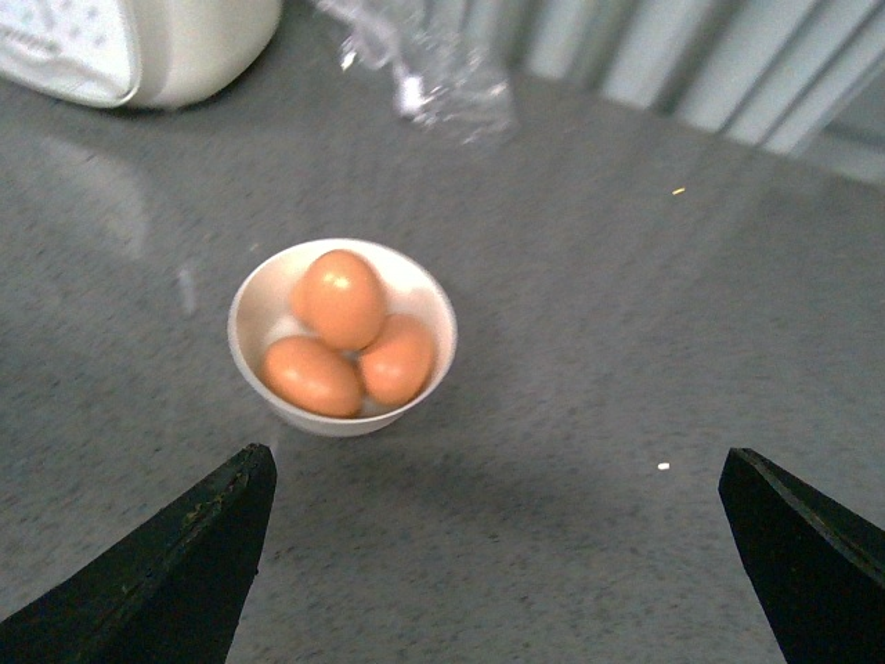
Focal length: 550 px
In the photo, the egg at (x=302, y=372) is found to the left of the gripper.
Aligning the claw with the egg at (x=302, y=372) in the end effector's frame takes 8 centimetres left and 9 centimetres down.
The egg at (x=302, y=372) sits 28 centimetres from the camera.
